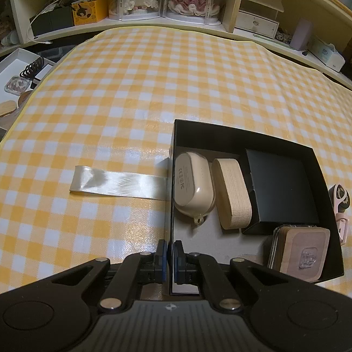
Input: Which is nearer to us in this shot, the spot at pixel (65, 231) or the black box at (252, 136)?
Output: The spot at pixel (65, 231).
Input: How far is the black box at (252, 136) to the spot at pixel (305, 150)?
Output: About 87 mm.
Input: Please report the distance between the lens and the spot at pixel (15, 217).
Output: About 189 mm.
